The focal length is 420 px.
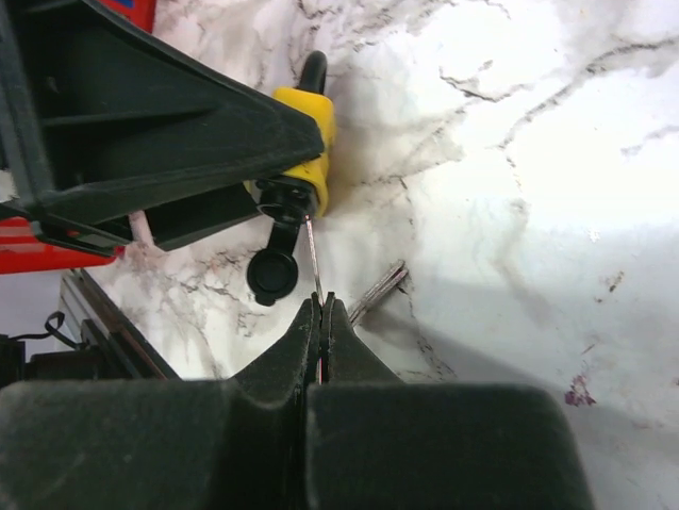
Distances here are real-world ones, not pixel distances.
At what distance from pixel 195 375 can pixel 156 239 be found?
5.48 inches

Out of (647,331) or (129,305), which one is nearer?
(647,331)

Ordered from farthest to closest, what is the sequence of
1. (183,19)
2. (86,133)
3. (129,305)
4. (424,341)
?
1. (129,305)
2. (183,19)
3. (424,341)
4. (86,133)

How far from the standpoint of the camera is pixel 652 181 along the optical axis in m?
0.100

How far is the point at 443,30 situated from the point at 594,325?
0.110 m

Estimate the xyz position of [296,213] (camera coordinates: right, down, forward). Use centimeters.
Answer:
(-1.7, -1.6, 16.1)

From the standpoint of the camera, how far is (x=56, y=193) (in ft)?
0.361

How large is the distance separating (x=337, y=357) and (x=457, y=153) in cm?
8.5

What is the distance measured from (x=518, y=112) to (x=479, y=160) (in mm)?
18

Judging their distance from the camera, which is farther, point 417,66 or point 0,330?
point 0,330

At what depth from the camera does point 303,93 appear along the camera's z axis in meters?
0.149

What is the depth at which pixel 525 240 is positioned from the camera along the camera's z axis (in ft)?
0.404

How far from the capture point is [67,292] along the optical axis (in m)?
0.633

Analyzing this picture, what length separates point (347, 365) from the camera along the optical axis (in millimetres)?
88

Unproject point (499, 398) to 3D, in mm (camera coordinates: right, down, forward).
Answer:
(13, 11, 33)

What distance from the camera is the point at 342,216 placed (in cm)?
18.3

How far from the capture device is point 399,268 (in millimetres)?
158

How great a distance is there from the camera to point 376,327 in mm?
165

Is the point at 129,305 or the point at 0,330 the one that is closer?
the point at 129,305

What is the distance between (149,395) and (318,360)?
0.206 feet

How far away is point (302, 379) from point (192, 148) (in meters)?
0.085

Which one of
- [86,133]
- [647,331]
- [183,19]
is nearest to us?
[647,331]

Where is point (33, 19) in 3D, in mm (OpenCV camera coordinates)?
(-90, -69, 123)
